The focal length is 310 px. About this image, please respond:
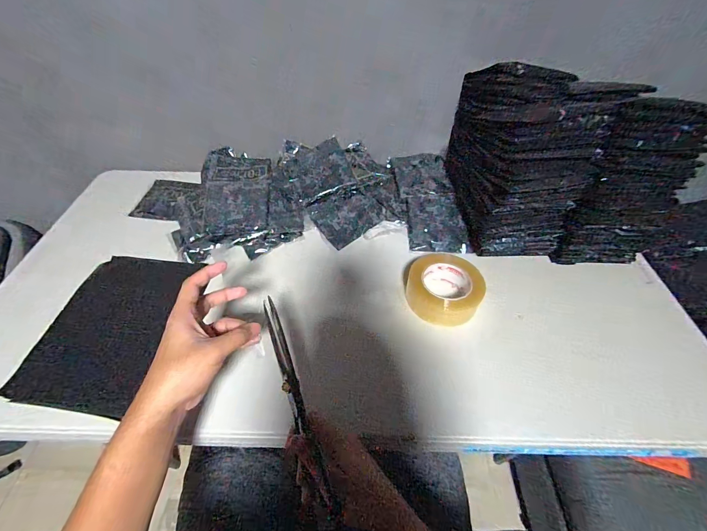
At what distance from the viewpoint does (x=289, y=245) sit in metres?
0.637

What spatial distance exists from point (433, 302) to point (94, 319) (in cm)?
56.5

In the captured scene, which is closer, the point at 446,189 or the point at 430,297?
the point at 430,297

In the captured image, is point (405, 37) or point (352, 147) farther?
point (352, 147)

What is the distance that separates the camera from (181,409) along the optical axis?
310 millimetres

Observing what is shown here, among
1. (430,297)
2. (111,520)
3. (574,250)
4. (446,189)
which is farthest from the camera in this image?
(446,189)

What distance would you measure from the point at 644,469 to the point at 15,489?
5.853ft

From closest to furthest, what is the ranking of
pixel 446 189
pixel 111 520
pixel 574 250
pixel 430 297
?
pixel 111 520 → pixel 430 297 → pixel 574 250 → pixel 446 189

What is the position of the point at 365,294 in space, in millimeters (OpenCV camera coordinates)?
(21, 53, 582)

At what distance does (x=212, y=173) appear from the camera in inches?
28.64

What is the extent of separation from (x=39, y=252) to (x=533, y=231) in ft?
3.051

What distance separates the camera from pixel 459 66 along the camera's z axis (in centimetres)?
63.0

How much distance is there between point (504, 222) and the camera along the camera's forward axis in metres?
0.545

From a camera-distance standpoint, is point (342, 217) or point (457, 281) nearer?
point (457, 281)

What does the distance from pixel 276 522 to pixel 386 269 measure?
0.440 metres

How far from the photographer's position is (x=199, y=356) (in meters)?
0.303

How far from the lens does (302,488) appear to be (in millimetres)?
471

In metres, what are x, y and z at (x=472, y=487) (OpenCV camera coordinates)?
(0.379, 0.704, 1.004)

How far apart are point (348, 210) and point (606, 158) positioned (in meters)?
0.425

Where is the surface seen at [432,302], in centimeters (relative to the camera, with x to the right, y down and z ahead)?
(13.1, 6.1, 52.5)

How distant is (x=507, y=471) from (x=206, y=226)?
3.657 ft

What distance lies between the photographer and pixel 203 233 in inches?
23.44

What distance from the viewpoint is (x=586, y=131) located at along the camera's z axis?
0.444 meters
